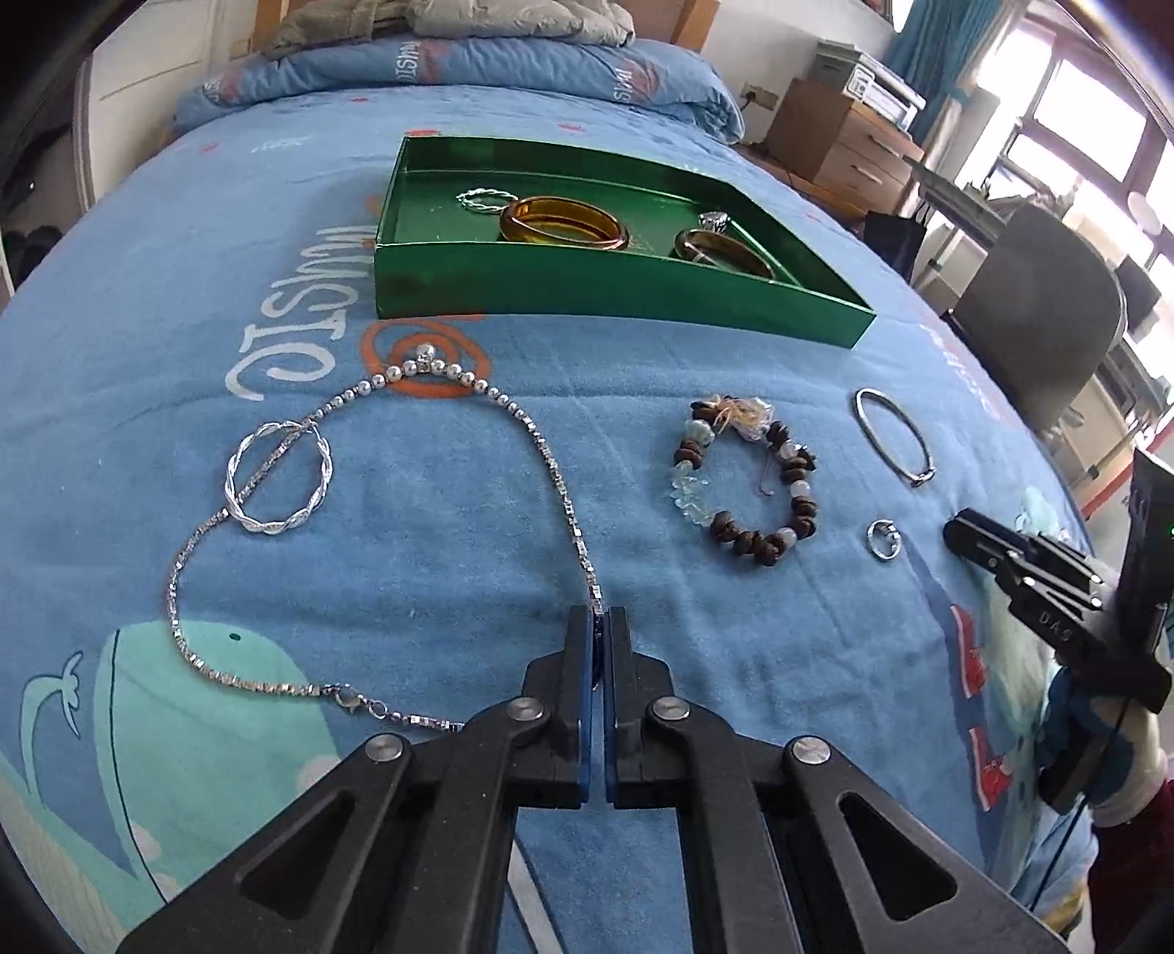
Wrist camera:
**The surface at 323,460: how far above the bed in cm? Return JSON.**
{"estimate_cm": 0.0}

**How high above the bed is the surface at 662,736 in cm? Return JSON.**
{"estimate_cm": 4.3}

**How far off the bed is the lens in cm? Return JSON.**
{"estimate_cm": 12.1}

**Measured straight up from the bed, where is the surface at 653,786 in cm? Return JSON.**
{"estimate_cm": 4.6}

